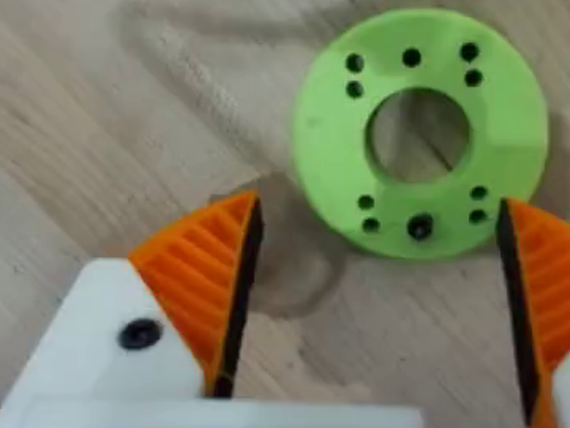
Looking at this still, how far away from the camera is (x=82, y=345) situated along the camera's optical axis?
0.508 feet

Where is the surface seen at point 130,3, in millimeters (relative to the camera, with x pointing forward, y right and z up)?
(222, -57, 78)

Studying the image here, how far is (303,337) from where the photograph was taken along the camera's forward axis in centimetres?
24.4

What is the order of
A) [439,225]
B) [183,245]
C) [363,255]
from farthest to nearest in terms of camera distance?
[363,255]
[439,225]
[183,245]

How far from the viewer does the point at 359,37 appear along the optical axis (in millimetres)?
195

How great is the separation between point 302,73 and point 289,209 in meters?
0.053

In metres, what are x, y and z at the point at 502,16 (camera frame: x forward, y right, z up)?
(0.197, 0.078, 0.071)

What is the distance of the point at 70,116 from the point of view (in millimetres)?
238

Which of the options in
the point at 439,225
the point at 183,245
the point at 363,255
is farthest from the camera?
the point at 363,255

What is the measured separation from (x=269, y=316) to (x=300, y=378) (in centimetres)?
3.1

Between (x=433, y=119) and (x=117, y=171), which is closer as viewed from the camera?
(x=433, y=119)

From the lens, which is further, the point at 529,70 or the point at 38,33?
the point at 38,33

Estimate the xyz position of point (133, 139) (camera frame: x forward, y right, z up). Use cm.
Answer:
(23.5, -5.8, 2.9)

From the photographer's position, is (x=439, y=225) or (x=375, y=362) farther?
(x=375, y=362)

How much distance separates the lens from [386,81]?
0.643ft

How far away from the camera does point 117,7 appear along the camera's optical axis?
22.3 cm

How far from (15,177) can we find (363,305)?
0.150 meters

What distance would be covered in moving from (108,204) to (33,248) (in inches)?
1.53

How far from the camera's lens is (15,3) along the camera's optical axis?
230mm

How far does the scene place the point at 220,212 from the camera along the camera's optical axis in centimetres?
19.5

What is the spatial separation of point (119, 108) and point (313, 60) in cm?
7.8

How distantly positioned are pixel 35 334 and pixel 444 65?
0.205 metres

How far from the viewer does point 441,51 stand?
7.54 inches
